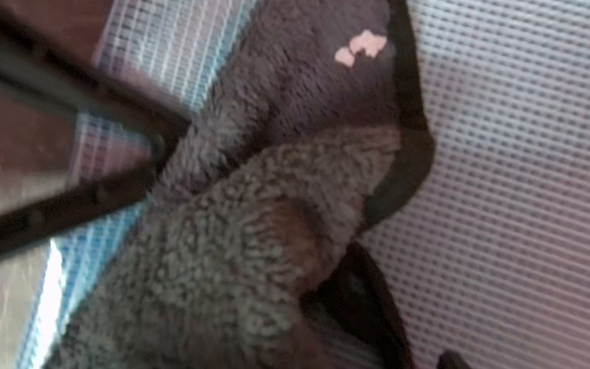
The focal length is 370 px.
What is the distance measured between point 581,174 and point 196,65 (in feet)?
0.41

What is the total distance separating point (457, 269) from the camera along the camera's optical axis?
0.367 ft

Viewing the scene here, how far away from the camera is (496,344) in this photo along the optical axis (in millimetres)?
110

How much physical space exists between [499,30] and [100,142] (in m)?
0.12

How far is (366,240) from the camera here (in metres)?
0.12

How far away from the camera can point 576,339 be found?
0.11 metres

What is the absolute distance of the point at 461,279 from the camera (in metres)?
0.11

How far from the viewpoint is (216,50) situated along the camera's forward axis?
12.0 centimetres

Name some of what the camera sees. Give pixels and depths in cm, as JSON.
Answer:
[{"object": "small pink fleck", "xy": [361, 47], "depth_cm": 10.9}]

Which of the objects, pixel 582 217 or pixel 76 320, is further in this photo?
pixel 582 217

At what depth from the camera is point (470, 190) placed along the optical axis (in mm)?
111

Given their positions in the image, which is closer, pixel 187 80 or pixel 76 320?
pixel 76 320

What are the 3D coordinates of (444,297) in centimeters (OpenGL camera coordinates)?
(4.6, -3.2, -11.2)

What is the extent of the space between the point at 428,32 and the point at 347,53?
0.089 feet

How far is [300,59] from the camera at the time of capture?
0.352ft

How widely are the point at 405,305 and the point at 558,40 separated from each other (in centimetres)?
8.8

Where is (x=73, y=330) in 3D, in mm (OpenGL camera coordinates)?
(-50, -30, -84)
